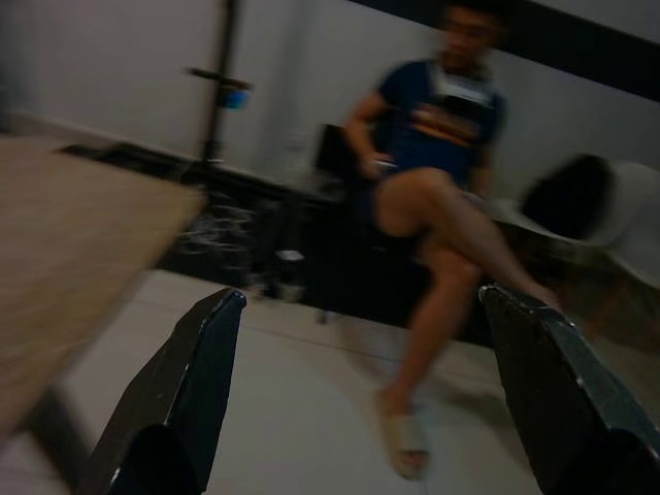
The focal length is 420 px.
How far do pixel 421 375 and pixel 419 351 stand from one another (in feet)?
0.204

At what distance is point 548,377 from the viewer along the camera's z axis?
80mm

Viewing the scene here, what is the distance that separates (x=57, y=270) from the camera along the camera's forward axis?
0.288m

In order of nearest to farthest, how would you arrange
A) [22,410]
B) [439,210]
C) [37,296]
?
[22,410]
[37,296]
[439,210]

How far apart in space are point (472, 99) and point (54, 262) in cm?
117.7

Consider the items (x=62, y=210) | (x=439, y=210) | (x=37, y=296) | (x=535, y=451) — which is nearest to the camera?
(x=535, y=451)

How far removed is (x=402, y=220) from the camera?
1053 mm

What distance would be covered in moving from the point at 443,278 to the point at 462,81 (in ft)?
2.007

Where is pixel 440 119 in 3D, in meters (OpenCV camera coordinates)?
(0.312, -0.369, 1.235)

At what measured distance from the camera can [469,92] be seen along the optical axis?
1212 mm

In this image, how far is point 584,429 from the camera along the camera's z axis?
2.65 inches

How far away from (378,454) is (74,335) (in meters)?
0.892

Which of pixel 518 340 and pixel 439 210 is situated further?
pixel 439 210

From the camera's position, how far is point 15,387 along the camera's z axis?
8.30 inches

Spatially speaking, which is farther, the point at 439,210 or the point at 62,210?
the point at 439,210

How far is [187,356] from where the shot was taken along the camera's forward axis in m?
0.077

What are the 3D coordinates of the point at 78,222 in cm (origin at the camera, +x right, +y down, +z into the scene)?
(-20.7, -1.8, 33.6)

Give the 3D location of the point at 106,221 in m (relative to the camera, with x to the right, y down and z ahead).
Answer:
(-0.189, -0.019, 0.345)

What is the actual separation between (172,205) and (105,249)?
84mm

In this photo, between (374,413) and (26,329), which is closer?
(26,329)

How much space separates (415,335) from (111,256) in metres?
0.826

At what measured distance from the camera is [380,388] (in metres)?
1.160

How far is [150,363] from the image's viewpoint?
0.079 metres
